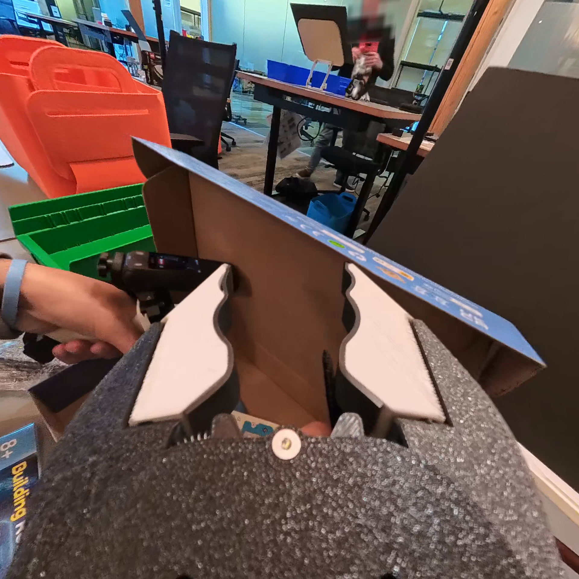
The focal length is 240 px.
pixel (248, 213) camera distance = 23 cm
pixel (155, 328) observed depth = 9 cm
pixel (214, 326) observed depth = 9 cm
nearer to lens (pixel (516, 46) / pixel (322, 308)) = Pixel (322, 308)
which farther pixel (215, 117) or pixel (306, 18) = Pixel (306, 18)
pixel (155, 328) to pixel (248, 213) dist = 17 cm
